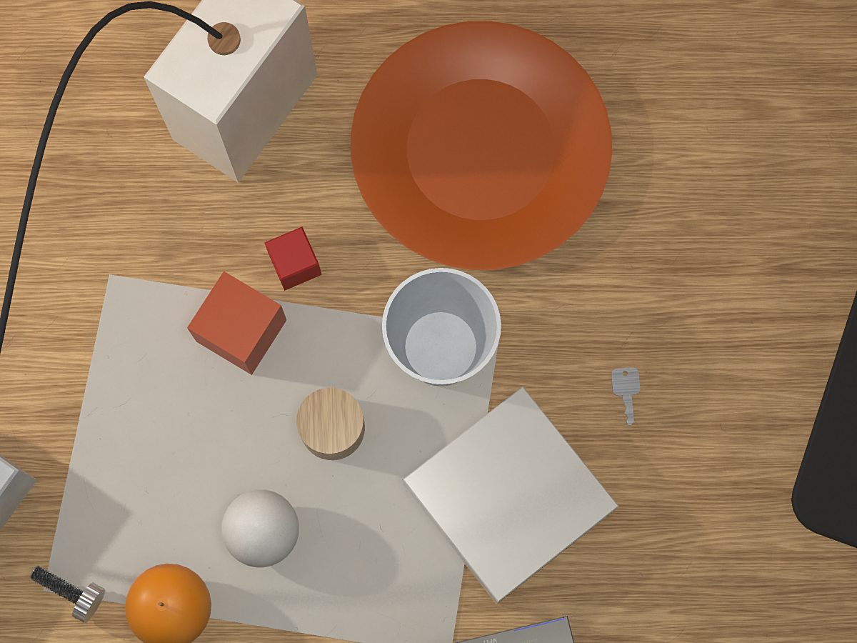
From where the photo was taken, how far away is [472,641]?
3.723 feet

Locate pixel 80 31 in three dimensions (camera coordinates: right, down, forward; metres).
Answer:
(-0.281, -0.234, 1.310)

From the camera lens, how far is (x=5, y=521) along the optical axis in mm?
1217

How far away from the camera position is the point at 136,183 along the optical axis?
1282 millimetres

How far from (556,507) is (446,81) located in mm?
352

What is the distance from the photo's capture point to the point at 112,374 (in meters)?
1.247

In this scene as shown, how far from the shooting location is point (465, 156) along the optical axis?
50.50 inches

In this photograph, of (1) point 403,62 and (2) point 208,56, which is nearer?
(2) point 208,56

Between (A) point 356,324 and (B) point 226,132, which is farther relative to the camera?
(A) point 356,324

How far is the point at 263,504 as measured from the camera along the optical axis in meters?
1.173

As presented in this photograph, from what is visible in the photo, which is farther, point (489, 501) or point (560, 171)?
point (560, 171)

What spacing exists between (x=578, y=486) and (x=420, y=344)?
0.165 m

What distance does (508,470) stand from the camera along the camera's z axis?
3.930 ft

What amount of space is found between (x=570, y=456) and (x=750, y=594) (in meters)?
0.171

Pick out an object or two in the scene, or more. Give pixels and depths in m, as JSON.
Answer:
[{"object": "ball", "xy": [260, 528], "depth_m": 1.165}, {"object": "key", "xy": [626, 389], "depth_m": 1.243}]

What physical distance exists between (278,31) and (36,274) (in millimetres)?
282

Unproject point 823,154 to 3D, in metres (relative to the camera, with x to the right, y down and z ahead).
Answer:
(0.313, -0.132, 1.288)

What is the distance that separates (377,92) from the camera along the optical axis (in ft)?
4.207
